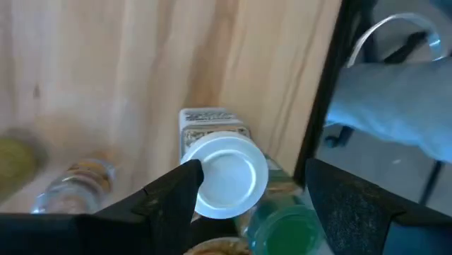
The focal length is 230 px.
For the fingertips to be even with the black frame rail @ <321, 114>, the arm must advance 0.14 metres.
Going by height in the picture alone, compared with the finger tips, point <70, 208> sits lower.
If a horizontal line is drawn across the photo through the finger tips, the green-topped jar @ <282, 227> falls below it.
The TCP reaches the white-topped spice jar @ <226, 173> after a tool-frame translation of 0.01 metres to the left, 0.00 metres down and 0.00 metres forward.
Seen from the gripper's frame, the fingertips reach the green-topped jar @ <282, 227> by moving 0.02 metres to the right, 0.04 metres down and 0.01 metres forward.
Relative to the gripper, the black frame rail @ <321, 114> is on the right.
